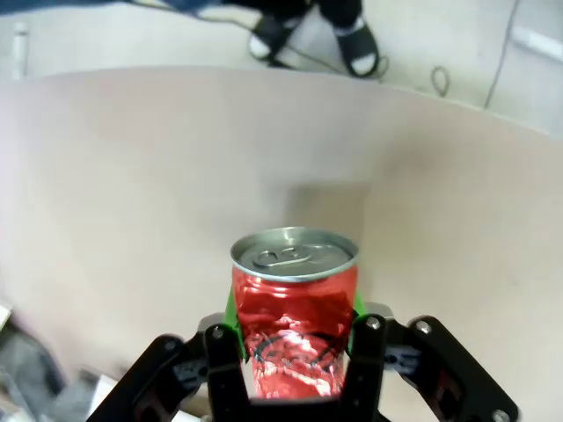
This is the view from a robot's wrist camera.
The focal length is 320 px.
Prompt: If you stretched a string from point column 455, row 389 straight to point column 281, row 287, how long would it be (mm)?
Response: 69 mm.

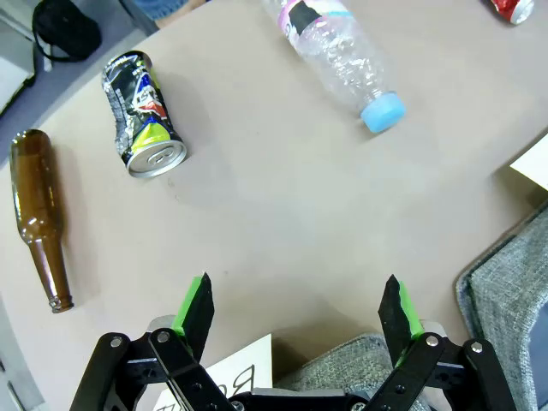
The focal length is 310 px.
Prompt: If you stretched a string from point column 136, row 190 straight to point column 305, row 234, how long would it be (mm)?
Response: 164 mm.

